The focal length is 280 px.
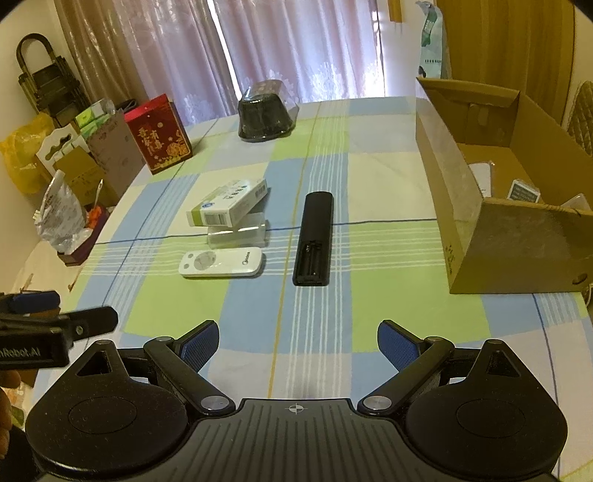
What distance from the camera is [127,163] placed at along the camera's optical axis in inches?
44.73

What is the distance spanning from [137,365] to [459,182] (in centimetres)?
27.0

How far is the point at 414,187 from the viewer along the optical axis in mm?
375

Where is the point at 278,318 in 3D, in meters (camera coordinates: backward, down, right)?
(-0.287, 0.065, -0.019)

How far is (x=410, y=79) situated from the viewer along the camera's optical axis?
816mm

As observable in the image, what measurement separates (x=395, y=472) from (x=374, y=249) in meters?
0.299

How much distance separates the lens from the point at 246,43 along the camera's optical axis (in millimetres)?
1131

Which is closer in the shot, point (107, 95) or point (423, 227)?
point (423, 227)

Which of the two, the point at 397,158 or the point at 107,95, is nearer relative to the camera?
the point at 397,158

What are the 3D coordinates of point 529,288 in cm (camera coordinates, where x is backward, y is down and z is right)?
(-22.5, 3.5, 25.6)

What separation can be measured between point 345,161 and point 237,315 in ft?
1.004

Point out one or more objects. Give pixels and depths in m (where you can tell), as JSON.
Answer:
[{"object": "clear plastic case", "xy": [237, 233]}, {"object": "white remote", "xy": [222, 263], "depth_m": 0.335}, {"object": "red gift box", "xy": [158, 133], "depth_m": 0.494}, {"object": "open cardboard box", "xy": [479, 207], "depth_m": 0.175}, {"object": "black remote", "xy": [313, 237], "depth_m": 0.335}, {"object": "white-and-green medicine box", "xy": [228, 204], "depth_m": 0.338}]

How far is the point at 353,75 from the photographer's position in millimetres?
1231

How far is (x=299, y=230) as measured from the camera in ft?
1.192

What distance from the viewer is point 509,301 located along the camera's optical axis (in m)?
0.236

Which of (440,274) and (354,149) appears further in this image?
(354,149)

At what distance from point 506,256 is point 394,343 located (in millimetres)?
177

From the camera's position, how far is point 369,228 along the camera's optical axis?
343 mm
